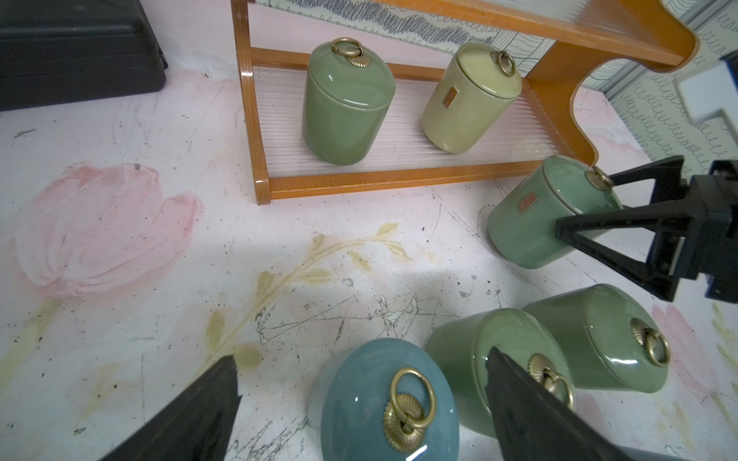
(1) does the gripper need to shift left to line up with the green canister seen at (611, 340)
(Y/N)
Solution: N
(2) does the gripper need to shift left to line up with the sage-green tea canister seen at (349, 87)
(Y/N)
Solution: Y
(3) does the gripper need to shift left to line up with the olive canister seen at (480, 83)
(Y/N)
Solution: N
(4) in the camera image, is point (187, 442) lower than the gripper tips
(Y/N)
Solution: Y
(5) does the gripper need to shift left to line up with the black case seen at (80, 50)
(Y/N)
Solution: Y
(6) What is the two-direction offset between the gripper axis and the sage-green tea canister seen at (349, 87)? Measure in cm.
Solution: left: 1.1 centimetres / up: 8.6 centimetres
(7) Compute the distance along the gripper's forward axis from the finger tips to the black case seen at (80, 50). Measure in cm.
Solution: 17.6 centimetres
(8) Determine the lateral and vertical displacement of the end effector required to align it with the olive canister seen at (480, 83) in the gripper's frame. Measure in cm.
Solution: right: 11.5 centimetres / up: 8.8 centimetres
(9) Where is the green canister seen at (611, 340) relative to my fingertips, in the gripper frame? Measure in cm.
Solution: right: 18.2 centimetres / down: 6.9 centimetres / forward: 7.1 centimetres
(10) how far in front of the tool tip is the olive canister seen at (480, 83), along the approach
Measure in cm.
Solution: 22.3 centimetres
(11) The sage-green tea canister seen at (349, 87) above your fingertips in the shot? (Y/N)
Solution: Y
